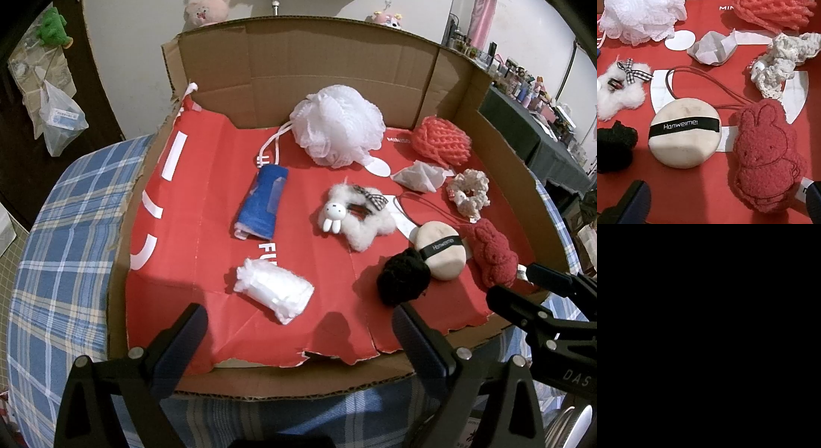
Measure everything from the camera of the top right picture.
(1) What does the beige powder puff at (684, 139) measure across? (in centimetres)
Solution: In reality, the beige powder puff at (684, 139) is 5.4 cm wide.
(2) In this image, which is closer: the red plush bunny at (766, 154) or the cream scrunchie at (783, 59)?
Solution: The nearer to the camera, of the red plush bunny at (766, 154) and the cream scrunchie at (783, 59), is the red plush bunny.
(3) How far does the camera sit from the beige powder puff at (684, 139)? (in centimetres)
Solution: The depth of the beige powder puff at (684, 139) is 16.4 cm.
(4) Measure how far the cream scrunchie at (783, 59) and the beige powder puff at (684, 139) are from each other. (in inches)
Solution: The cream scrunchie at (783, 59) and the beige powder puff at (684, 139) sit about 3.5 in from each other.
